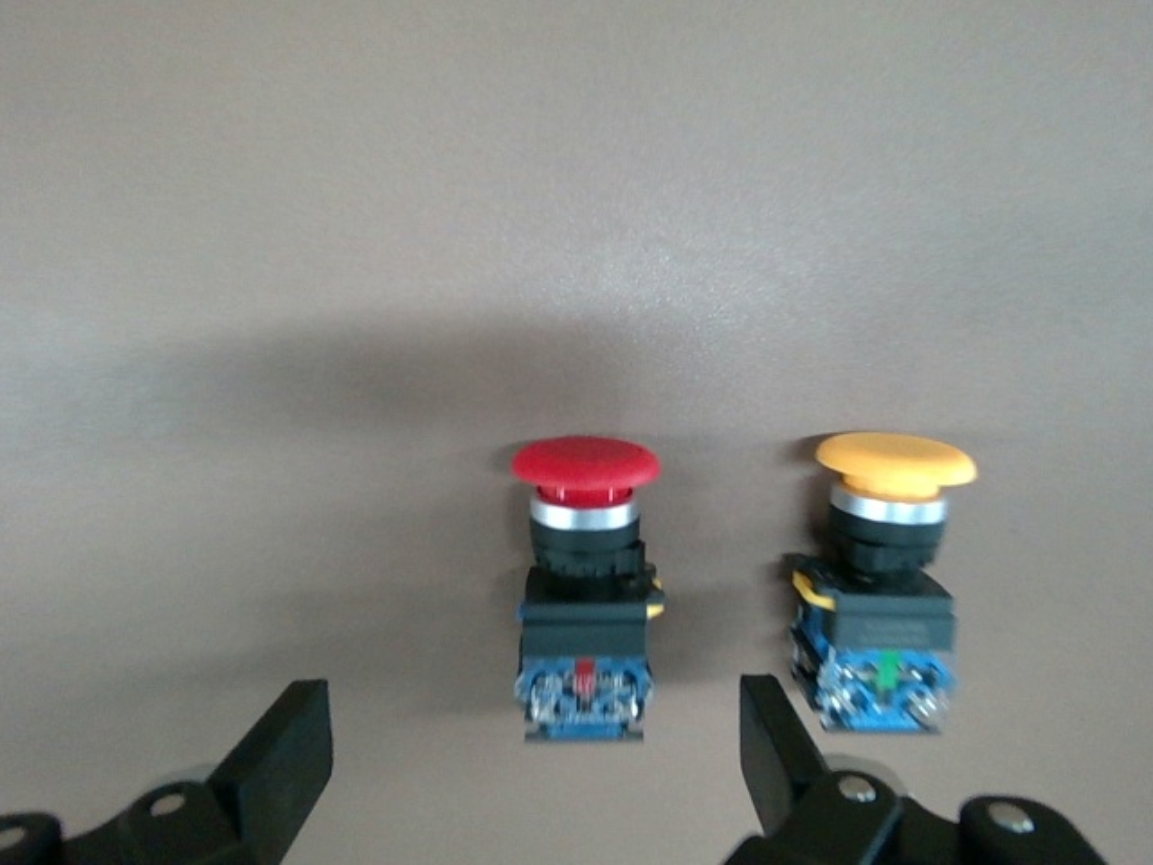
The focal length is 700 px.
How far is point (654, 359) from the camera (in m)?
0.199
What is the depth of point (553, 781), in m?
0.217
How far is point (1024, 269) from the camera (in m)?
0.197
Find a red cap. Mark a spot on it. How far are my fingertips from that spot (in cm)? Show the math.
Where the fingertips would meet: pixel (534, 689), depth ≈ 16.4 cm
Red cap: pixel (573, 469), depth ≈ 17.7 cm
Ahead = object depth - fingertip depth = 17.7 - 16.4 = 1.3 cm
Right of the fingertips ≈ 0.9 cm
Down from the fingertips ≈ -5.1 cm
Total distance = sqrt(ahead^2 + right^2 + down^2) = sqrt(1.3^2 + 0.9^2 + (-5.1)^2) = 5.3 cm
